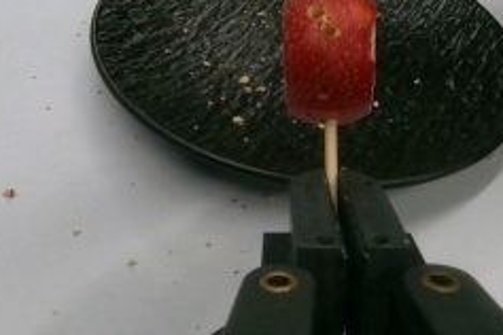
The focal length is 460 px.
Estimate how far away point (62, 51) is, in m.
0.228
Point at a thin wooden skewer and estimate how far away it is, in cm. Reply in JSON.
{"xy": [334, 185], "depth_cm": 10.3}
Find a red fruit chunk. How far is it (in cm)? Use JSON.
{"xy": [327, 11], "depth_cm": 9.1}
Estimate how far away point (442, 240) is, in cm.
18.0
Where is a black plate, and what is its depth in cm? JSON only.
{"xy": [187, 22], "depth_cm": 23.5}
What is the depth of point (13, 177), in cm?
17.6
